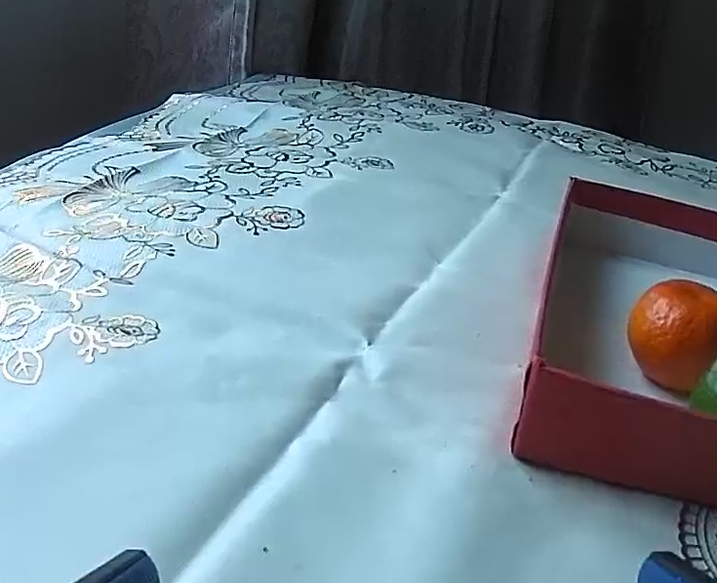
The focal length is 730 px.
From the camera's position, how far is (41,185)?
1.291 feet

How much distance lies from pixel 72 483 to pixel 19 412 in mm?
42

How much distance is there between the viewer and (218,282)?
301 mm

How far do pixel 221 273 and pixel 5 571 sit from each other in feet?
0.561

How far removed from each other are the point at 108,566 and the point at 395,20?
750 mm

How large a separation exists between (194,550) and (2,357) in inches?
4.69

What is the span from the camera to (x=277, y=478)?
20.0 cm

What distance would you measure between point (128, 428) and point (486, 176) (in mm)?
300

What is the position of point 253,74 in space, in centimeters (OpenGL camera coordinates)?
(-10.6, 21.9, -70.6)

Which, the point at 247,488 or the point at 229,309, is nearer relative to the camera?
the point at 247,488

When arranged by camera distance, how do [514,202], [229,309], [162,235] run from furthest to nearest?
1. [514,202]
2. [162,235]
3. [229,309]

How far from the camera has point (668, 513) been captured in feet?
0.642

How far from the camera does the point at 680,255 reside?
1.131 feet

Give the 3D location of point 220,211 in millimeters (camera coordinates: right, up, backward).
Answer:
(-70, 42, -368)

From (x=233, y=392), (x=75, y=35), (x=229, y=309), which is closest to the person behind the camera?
(x=233, y=392)

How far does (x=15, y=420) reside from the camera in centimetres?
21.1

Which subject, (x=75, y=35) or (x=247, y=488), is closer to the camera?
(x=247, y=488)

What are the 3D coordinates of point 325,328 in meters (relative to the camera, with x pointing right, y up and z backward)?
(-0.012, -0.014, -0.273)

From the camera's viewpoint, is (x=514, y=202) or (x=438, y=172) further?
(x=438, y=172)

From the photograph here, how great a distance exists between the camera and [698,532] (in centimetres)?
18.9

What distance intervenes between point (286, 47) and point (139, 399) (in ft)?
1.861

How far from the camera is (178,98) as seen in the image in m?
0.582

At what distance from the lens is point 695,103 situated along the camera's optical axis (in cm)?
118.0
